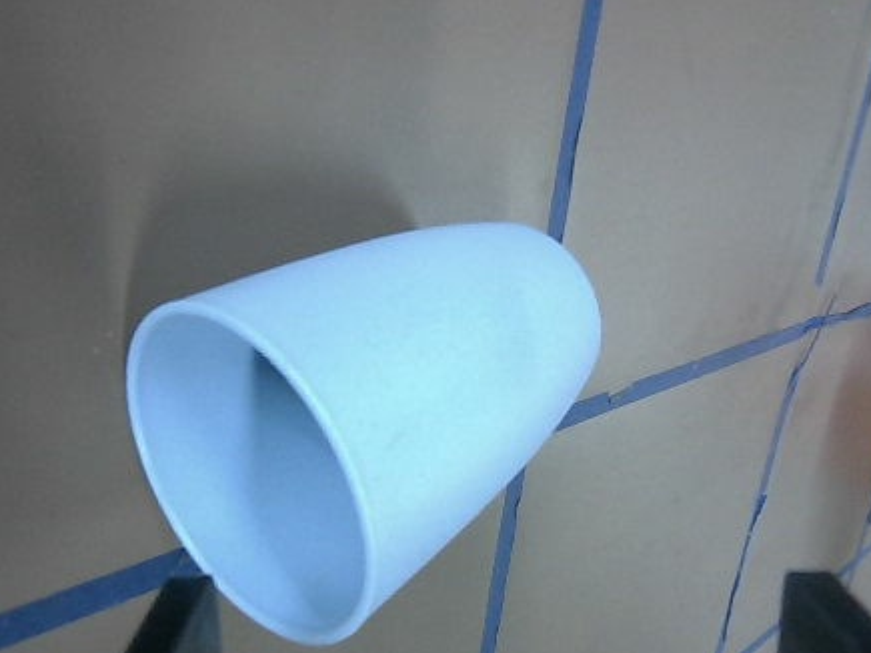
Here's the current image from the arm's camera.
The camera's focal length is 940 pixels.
What's the gripper-frame vertical offset between the gripper's line and the cup seen at <337, 403>, in millimeters? Count up as positive. +29
Please report the left/right offset of the cup seen at <337, 403> from the gripper. (in millimeters) Use signs: + is left. +28
